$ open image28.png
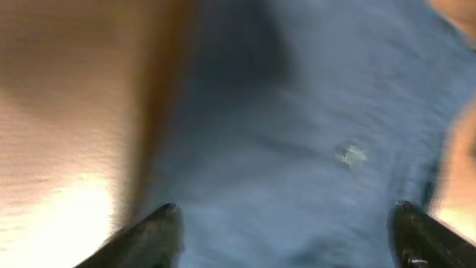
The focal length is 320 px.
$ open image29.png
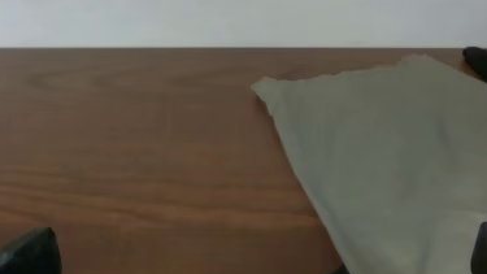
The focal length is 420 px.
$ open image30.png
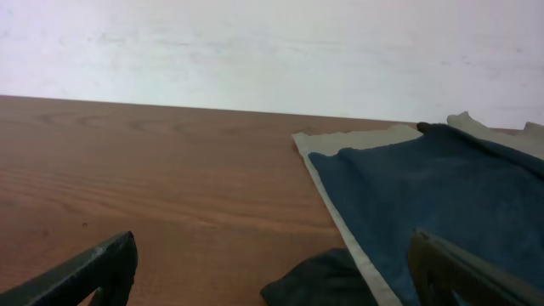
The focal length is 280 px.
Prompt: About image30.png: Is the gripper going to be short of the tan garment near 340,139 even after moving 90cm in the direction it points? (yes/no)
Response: No

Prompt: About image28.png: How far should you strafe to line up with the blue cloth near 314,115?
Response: 2.0cm to the right

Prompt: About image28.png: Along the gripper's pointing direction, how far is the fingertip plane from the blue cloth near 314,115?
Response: 12.1cm

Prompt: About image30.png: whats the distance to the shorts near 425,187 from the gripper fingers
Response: 33.0cm

